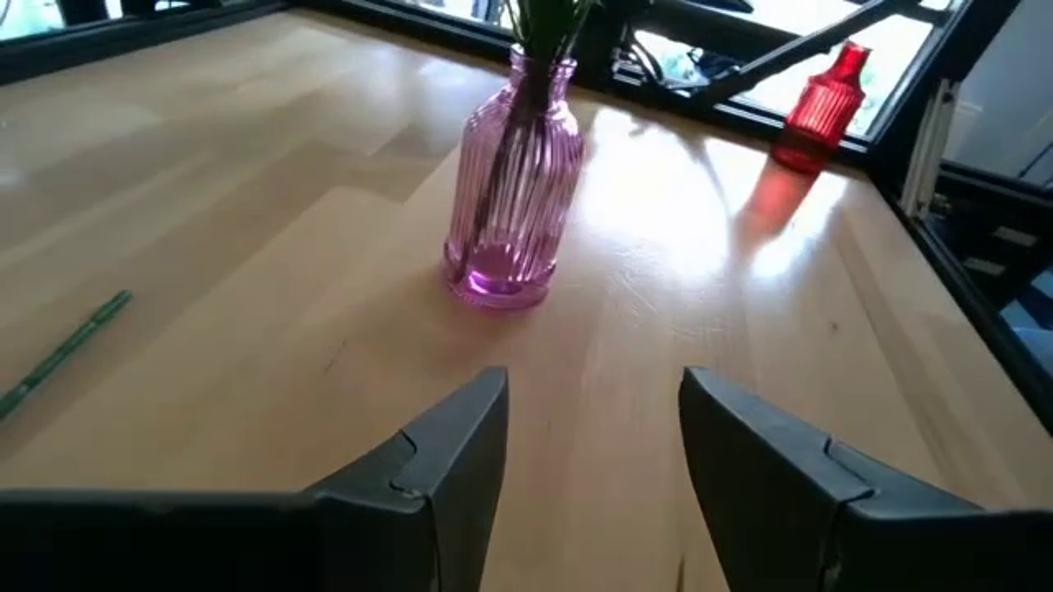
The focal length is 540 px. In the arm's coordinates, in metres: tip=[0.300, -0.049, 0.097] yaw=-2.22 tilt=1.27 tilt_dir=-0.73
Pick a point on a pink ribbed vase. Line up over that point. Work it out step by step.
Pink ribbed vase: at (514, 181)
Where the gripper would land: below the image
Gap right in the image ≈ -0.011 m
Gap up in the image ≈ 0.169 m
Image right, in the arm's axes = (cos(yaw), sin(yaw)) = (cos(-2.22), sin(-2.22)) = (-0.605, -0.797)
Image up, in the arm's axes = (-sin(yaw), cos(yaw)) = (0.797, -0.605)
Move = gap right × image right + gap up × image up = -0.011 × (-0.605, -0.797) + 0.169 × (0.797, -0.605) = (0.141, -0.093) m
Target = tip + move = (0.300, -0.049) + (0.141, -0.093) = (0.441, -0.142) m
Length of the move = √(0.141² + (-0.093)²) = 0.169 m
Lined up before the move (within 0.02 m)? 0.169 ≥ 0.02, so no
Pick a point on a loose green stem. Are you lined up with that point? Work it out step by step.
Loose green stem: at (61, 354)
Where the gripper would land: below the image
Gap right in the image ≈ -0.182 m
Gap up in the image ≈ 0.083 m
Image right, in the arm's axes = (cos(yaw), sin(yaw)) = (cos(-2.22), sin(-2.22)) = (-0.605, -0.797)
Image up, in the arm's axes = (-sin(yaw), cos(yaw)) = (0.797, -0.605)
Move = gap right × image right + gap up × image up = -0.182 × (-0.605, -0.797) + 0.083 × (0.797, -0.605) = (0.176, 0.095) m
Target = tip + move = (0.300, -0.049) + (0.176, 0.095) = (0.476, 0.046) m
Length of the move = √(0.176² + 0.095²) = 0.200 m
Lined up (within 0.02 m)? 0.200 ≥ 0.02, so no
